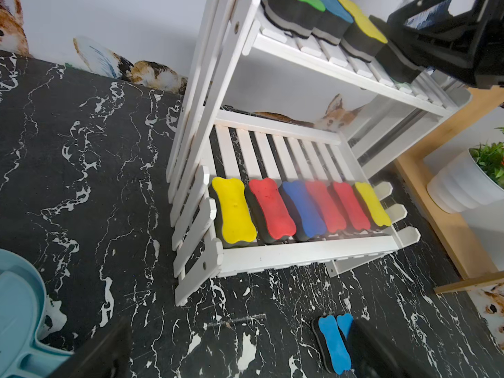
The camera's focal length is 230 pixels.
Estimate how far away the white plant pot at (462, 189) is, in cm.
50.7
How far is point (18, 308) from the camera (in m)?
0.23
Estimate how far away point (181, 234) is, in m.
0.31
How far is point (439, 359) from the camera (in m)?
0.44
